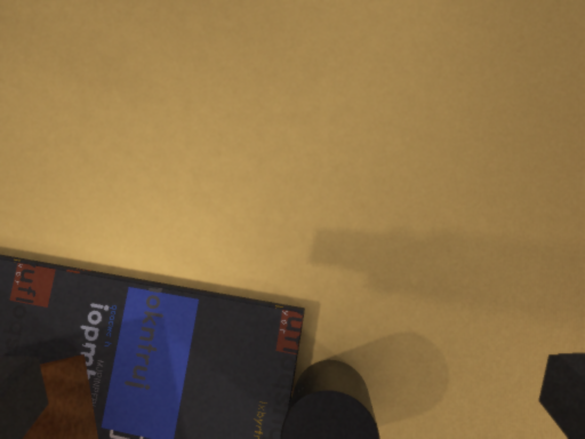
Measured from the camera, the book seen at (157, 350) is 15.5cm away.
In camera coordinates, the point at (519, 222) has a depth of 15.6cm.
Of the point at (523, 108) and the cylinder seen at (330, 405), the one nearer the lens is the cylinder seen at (330, 405).
